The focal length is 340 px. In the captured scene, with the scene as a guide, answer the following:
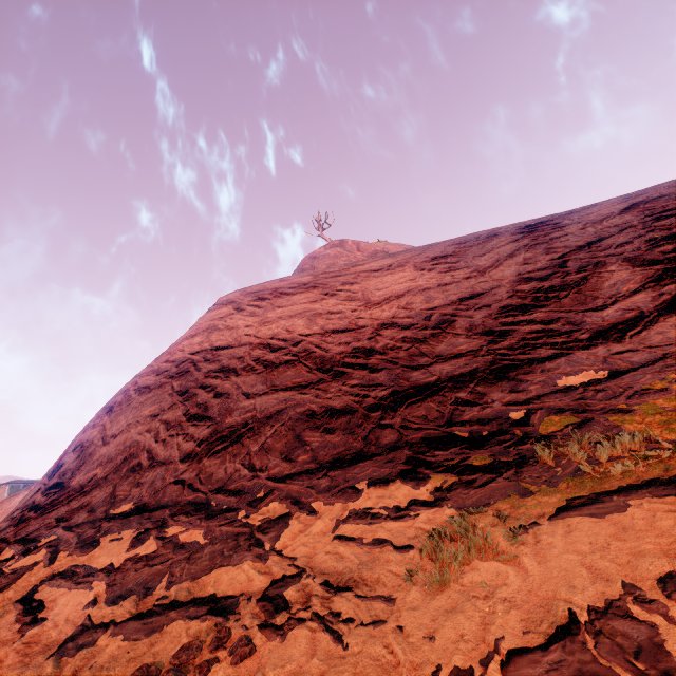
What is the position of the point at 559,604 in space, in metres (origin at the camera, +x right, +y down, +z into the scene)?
(0.94, 1.13, 1.43)

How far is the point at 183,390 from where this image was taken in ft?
23.2

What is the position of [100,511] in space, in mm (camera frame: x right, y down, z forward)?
(-3286, 2408, 4684)

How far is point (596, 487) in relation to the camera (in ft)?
7.19

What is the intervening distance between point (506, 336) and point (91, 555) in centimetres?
632

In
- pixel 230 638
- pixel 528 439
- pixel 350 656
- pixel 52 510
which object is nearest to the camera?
pixel 350 656

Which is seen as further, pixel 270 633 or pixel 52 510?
pixel 52 510

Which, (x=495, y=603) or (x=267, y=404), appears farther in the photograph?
(x=267, y=404)

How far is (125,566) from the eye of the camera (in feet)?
10.4

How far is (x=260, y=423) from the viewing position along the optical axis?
535cm

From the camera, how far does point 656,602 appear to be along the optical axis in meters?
1.32

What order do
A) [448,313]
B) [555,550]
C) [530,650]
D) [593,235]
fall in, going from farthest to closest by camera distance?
[593,235]
[448,313]
[555,550]
[530,650]

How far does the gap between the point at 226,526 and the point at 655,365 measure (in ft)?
15.7

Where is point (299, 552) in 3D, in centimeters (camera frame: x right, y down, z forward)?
(-30, 168, 265)

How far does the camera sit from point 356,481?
3574mm

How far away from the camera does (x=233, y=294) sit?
44.9 ft

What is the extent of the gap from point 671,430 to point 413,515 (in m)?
2.04

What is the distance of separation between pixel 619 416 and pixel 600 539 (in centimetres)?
171

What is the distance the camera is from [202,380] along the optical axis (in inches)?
286

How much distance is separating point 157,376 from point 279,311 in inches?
145

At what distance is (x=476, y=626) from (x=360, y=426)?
3.10m

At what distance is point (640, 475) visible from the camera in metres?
2.18

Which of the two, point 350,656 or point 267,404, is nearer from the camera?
point 350,656
